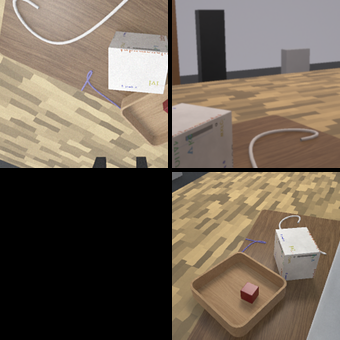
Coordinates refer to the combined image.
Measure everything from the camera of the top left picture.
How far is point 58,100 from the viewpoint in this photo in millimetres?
588

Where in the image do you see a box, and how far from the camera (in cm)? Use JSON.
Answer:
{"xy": [138, 62], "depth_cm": 33.8}

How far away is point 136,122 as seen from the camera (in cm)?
53.3

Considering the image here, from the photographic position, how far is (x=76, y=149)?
700 millimetres

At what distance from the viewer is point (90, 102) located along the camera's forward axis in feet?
1.84

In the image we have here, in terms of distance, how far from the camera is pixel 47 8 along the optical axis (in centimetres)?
44.0

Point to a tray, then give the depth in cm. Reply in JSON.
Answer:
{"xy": [158, 120], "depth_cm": 52.4}

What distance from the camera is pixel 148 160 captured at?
0.64 metres

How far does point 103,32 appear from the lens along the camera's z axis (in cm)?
43.0
